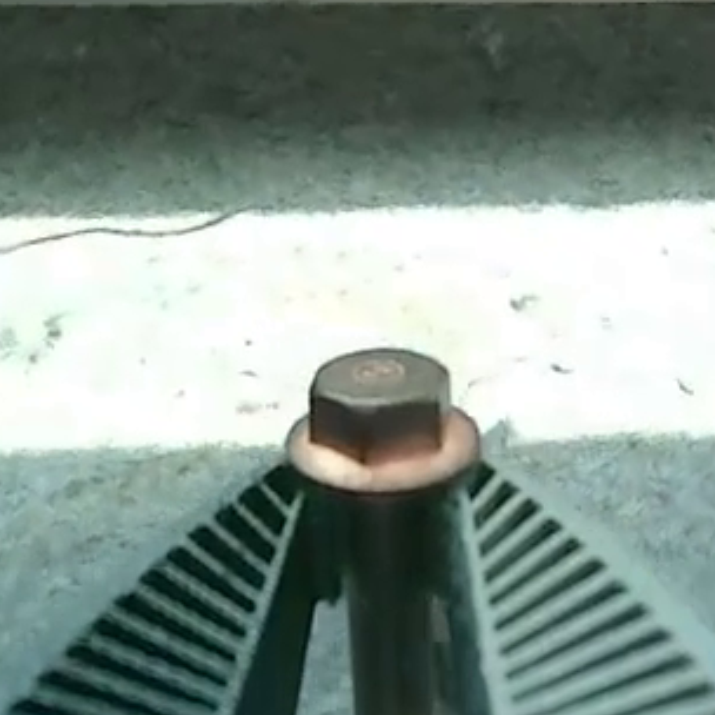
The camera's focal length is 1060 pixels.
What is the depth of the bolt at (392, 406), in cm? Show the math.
Physical size: about 1.5 cm
Edges: (311, 406), (450, 406)
Size in the image = 450 - 311 = 139 px
Distance = focal length * physical size / size in the image = 1060 * 1.5 / 139 = 11.4 cm
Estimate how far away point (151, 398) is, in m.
0.34
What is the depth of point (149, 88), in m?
0.45
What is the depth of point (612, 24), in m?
0.50
